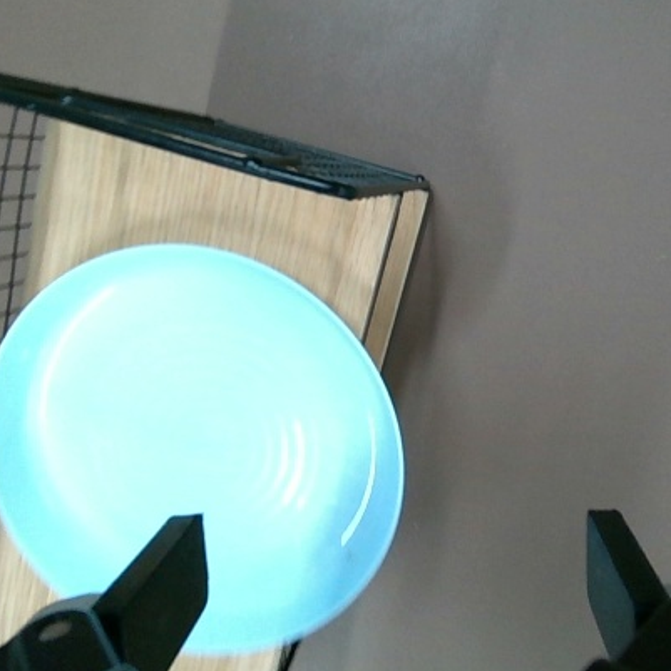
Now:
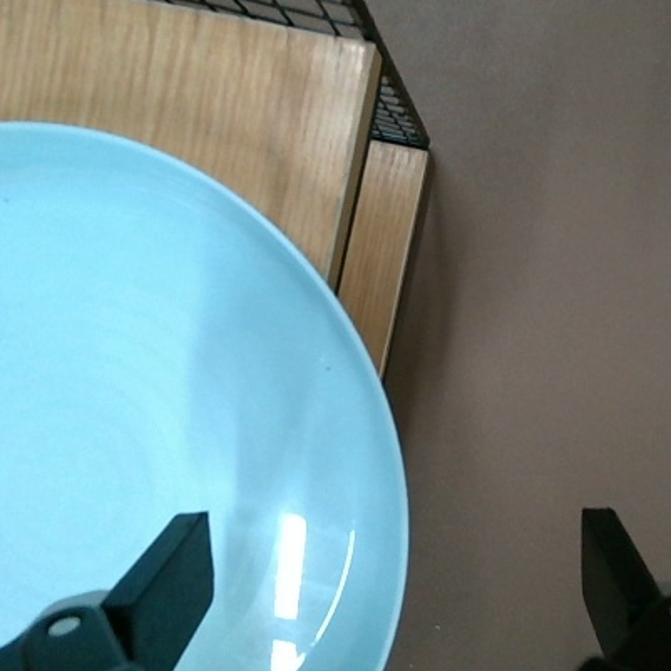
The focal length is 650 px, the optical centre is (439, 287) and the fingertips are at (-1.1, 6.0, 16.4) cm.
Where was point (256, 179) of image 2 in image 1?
[321, 272]
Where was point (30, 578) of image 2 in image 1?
[186, 474]
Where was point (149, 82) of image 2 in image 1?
[257, 209]
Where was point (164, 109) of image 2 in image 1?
[266, 226]
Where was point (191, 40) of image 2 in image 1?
[283, 187]
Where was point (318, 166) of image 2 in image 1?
[360, 267]
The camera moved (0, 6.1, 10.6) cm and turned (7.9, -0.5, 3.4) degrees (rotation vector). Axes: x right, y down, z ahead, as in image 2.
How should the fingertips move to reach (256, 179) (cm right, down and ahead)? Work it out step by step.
Match in image 1: (321, 272)
Lens distortion: small
Corrected for the turn = (321, 272) rotated by (-7.9, 0.5, -3.4) degrees = (328, 369)
Disparity in y = 369 − 179 = 190 px
Pixels from centre = 369 − 287 = 82 px
Depth = (focal length × move down − pixels from centre × move ahead) ÷ disparity = (650 × 6.1 − 82 × 10.6) ÷ 190 = (3965 − 869.2) ÷ 190 = 3095.8 ÷ 190 = 16.3 cm
Right of the camera = (x − centre x) × depth ÷ focal length = (256 − 439) × 16.3 ÷ 650 = -4.6 cm
Down from the camera = (y − centre y) × depth ÷ focal length = (179 − 287) × 16.3 ÷ 650 = -2.7 cm
From the fingertips = (right, down, depth) − fingertips = (-4.6, -2.7, 16.3) − (-1.1, 6.0, 16.4) = (-3.5, -8.7, -0.1) cm
Would closing now pinch that exact spot? no
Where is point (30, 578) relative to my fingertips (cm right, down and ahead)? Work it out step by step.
Match in image 1: (186, 474)
Lens distortion: small
Corrected for the turn = (186, 474) rotated by (-7.9, 0.5, -3.4) degrees = (194, 590)
Disparity in x = 194 − 30 = 164 px
Pixels from centre = 194 − 439 = -245 px
Depth = (focal length × move right − pixels from centre × move ahead) ÷ disparity = (650 × 0 − (-245) × 10.6) ÷ 164 = (0 − (-2597)) ÷ 164 = 2597 ÷ 164 = 15.8 cm
Right of the camera = (x − centre x) × depth ÷ focal length = (30 − 439) × 15.8 ÷ 650 = -9.9 cm
Down from the camera = (y − centre y) × depth ÷ focal length = (578 − 287) × 15.8 ÷ 650 = 7.1 cm
From the fingertips = (right, down, depth) − fingertips = (-9.9, 7.1, 15.8) − (-1.1, 6.0, 16.4) = (-8.8, 1.1, -0.6) cm
Would closing now pinch that exact spot? no
